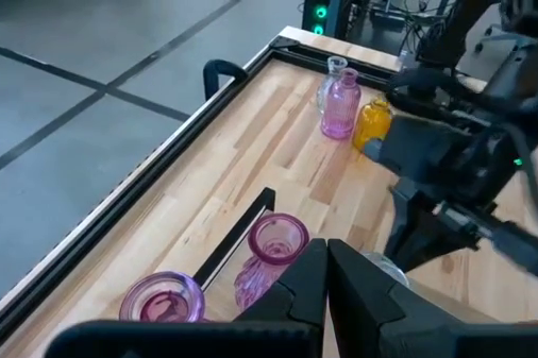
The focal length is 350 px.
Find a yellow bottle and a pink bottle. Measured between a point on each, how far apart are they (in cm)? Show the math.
Yellow bottle: at (373, 125), depth ≈ 61.5 cm
Pink bottle: at (337, 123), depth ≈ 65.1 cm
Offset across the image ≈ 6.1 cm
Depth offset = 65.1 - 61.5 = 3.6 cm
Distance = √(offset across the image² + depth offset²) = √(6.1² + 3.6²) = 7.1 cm
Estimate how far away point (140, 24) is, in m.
2.681
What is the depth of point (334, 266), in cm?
8.7
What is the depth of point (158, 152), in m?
0.589
